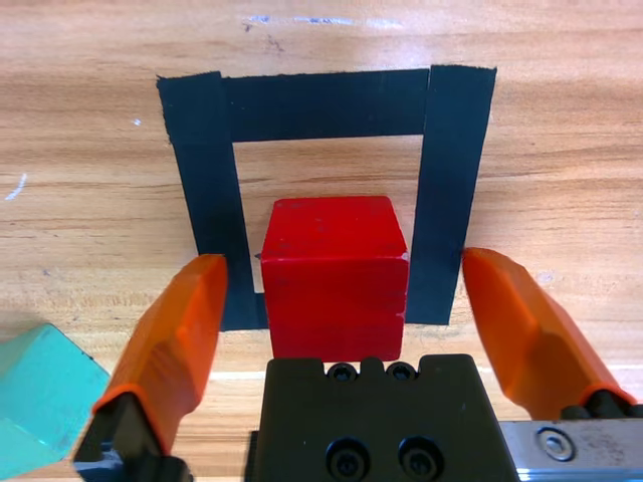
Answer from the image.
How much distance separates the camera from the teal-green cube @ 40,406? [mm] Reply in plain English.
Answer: The camera is separated from the teal-green cube @ 40,406 by 154mm.
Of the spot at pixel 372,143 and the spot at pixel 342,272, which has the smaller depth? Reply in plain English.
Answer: The spot at pixel 372,143 and the spot at pixel 342,272 differ in depth, and the closer of them is the spot at pixel 342,272.
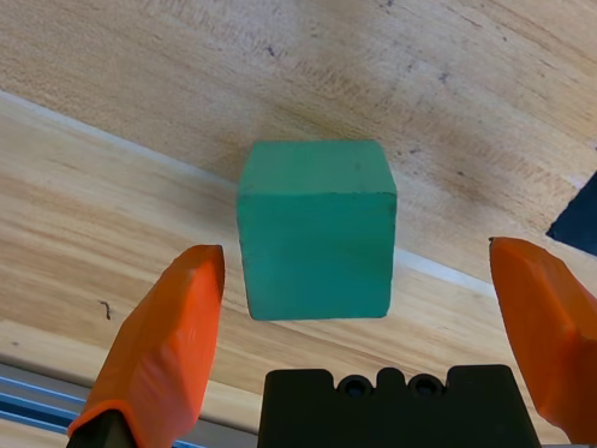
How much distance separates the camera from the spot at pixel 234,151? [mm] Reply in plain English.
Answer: The camera is separated from the spot at pixel 234,151 by 155mm.
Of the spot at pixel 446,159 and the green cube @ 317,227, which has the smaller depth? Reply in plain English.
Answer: The spot at pixel 446,159 and the green cube @ 317,227 differ in depth, and the closer of them is the green cube @ 317,227.
